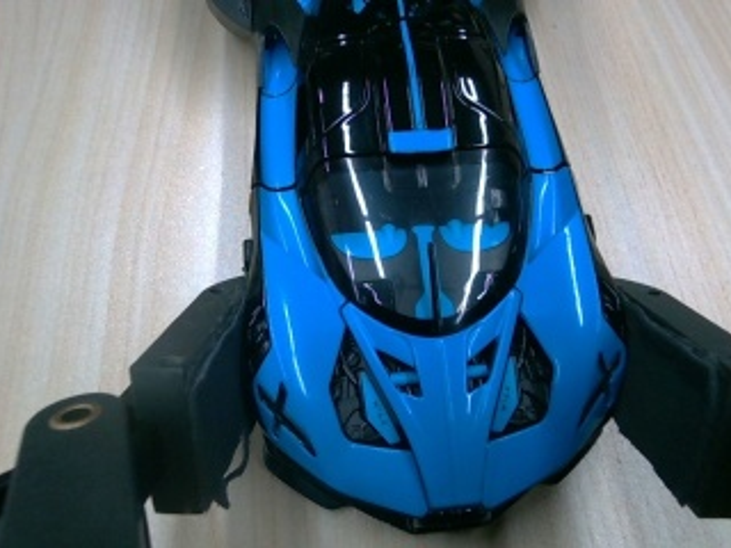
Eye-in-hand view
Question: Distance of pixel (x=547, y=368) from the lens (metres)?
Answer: around 0.073m

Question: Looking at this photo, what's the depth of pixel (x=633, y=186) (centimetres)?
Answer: around 12.5cm

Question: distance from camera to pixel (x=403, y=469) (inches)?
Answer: around 2.8in

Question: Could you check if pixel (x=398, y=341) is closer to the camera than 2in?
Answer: no

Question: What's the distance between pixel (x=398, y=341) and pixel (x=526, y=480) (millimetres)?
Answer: around 27mm

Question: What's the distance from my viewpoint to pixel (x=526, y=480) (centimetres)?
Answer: around 7.1cm

